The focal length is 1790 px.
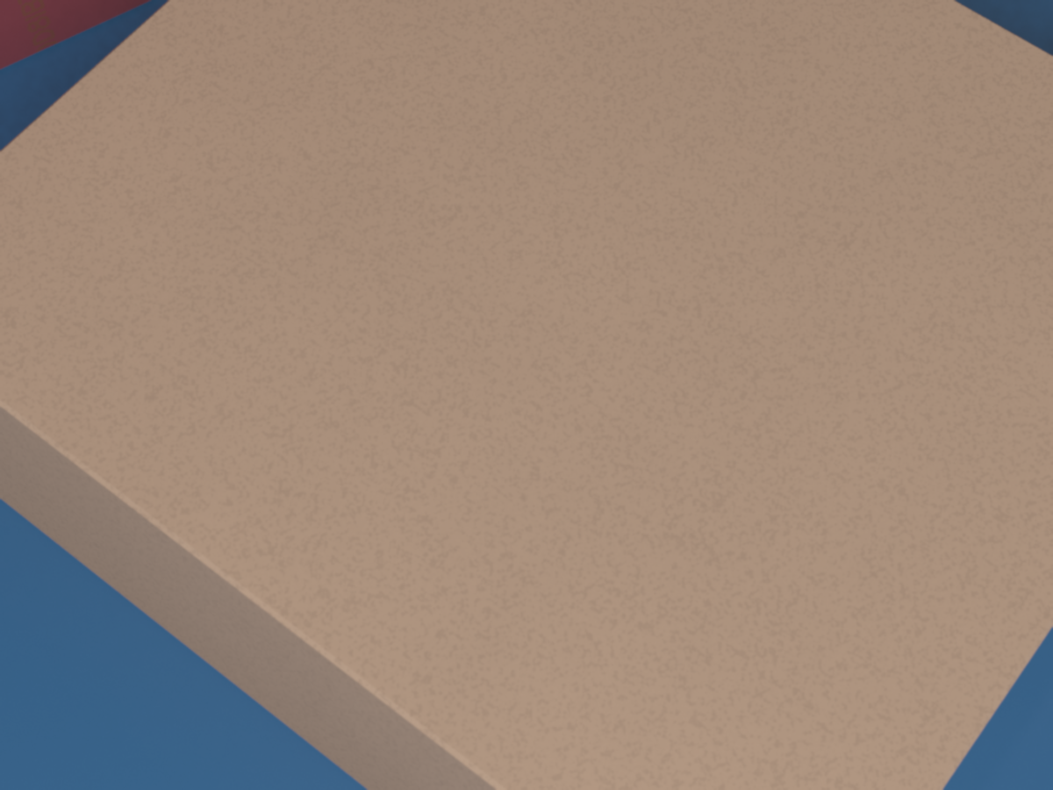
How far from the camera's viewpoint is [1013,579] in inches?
11.62

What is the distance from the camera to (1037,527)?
11.79 inches

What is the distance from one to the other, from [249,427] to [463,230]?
0.054 m

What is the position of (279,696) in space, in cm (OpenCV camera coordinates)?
(-4.7, 5.7, 34.1)

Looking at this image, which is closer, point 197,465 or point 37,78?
point 197,465

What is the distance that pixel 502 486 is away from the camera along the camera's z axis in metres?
0.302

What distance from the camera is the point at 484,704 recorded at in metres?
0.284

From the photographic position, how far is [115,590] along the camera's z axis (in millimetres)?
373

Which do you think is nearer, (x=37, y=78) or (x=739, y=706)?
(x=739, y=706)

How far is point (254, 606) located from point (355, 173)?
0.085m

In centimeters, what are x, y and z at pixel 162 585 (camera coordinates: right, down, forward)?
(-6.8, 3.5, 33.4)

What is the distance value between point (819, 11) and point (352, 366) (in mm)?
118

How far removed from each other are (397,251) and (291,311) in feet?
0.073

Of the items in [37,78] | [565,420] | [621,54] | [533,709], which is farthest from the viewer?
[37,78]

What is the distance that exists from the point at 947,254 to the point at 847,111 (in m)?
0.035

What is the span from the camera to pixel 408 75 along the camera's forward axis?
342 mm

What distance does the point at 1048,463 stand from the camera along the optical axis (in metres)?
0.305

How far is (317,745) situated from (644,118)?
0.138 m

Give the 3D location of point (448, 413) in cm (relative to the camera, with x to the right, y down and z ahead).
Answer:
(-1.3, 0.3, 30.8)

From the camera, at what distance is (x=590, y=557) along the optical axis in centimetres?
29.6

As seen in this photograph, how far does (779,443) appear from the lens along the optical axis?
0.306m

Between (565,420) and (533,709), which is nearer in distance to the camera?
(533,709)

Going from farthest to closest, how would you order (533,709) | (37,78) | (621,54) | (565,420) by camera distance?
(37,78) > (621,54) > (565,420) > (533,709)
